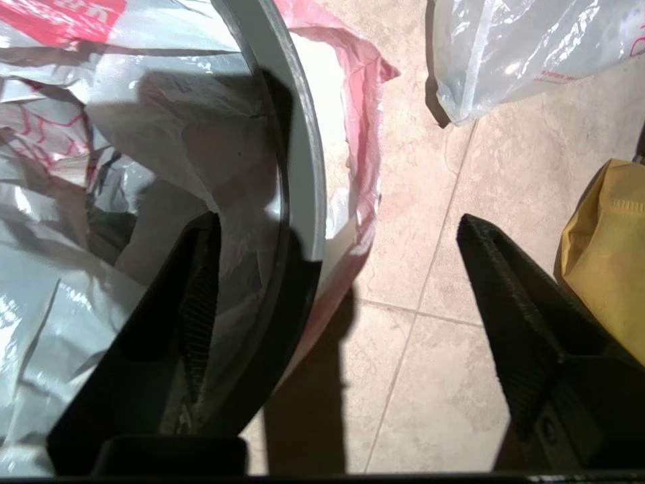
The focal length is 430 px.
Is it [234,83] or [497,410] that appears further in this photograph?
[497,410]

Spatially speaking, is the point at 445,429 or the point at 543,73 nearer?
the point at 543,73

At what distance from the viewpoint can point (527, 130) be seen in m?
0.471

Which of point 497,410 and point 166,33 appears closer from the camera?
point 166,33

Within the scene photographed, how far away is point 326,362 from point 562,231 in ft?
1.019

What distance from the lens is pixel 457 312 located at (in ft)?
1.624

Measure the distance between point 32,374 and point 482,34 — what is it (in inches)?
15.47

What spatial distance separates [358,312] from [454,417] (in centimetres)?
18.9

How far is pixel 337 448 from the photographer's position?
19.36 inches

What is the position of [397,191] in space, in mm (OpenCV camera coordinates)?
(76, -51, 447)

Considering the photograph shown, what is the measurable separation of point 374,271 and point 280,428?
0.655 ft

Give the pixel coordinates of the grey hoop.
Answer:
(301,169)

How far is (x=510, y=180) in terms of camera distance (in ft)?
1.569

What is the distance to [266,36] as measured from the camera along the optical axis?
0.121 meters

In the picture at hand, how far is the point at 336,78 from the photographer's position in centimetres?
15.4

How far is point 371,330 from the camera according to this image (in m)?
0.473

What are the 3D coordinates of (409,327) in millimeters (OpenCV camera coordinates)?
(95, 94, 483)

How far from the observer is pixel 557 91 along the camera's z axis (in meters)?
0.470
